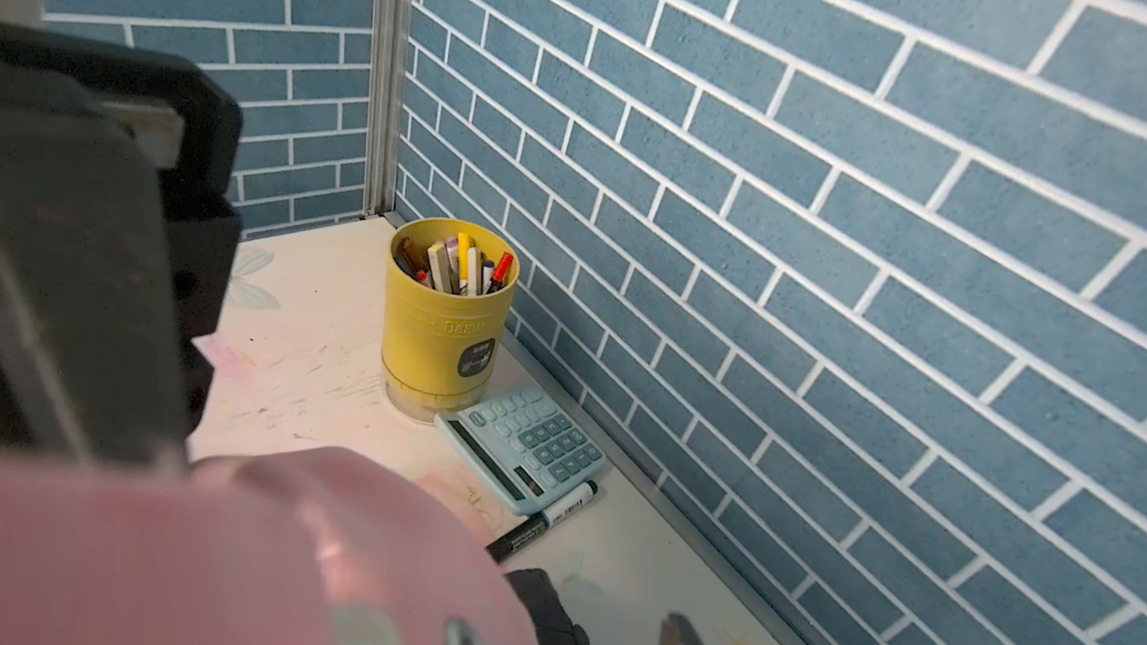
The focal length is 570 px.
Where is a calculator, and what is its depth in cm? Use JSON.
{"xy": [524, 446], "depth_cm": 54.8}
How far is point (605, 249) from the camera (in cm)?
57.1
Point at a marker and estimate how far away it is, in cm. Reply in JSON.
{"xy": [551, 516], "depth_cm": 50.9}
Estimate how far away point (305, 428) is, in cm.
52.0
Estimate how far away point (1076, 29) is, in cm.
29.8
